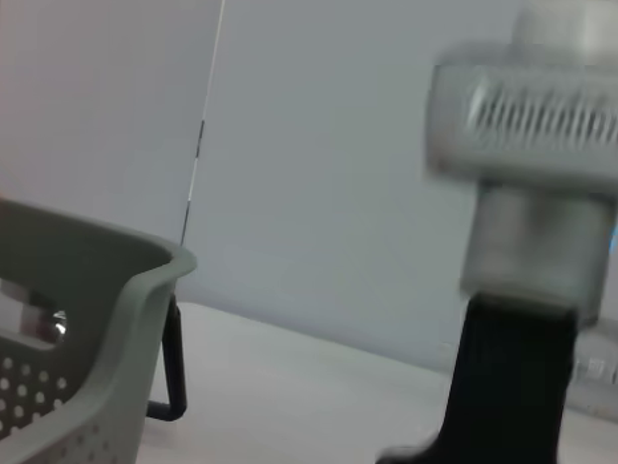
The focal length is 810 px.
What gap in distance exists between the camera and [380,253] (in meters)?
0.873

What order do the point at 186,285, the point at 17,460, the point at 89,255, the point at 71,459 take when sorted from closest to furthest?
1. the point at 17,460
2. the point at 71,459
3. the point at 89,255
4. the point at 186,285

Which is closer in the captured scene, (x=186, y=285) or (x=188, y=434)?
(x=188, y=434)

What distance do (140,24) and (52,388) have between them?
0.467m

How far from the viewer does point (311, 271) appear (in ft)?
2.949

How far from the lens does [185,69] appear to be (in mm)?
857

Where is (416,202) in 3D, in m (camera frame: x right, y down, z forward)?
(0.114, -0.031, 0.857)

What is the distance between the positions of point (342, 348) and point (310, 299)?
0.071 m

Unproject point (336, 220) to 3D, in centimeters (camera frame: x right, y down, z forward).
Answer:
(3.1, -1.3, 88.5)

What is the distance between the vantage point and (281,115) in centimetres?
89.3

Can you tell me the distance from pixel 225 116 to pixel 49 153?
28.6cm

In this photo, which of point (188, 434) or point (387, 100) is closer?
point (188, 434)

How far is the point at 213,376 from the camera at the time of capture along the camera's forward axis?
2.345ft

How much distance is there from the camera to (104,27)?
69.4 cm

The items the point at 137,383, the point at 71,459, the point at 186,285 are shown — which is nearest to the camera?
the point at 71,459

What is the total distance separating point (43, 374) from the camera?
0.370 meters

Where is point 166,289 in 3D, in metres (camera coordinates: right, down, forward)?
(-0.053, 0.021, 0.302)

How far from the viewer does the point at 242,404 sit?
667 mm

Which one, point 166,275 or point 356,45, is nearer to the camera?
point 166,275

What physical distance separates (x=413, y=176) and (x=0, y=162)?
421 millimetres

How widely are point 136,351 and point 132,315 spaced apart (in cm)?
2.0

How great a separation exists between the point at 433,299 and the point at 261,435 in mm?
307

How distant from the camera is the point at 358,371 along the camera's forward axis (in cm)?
80.0
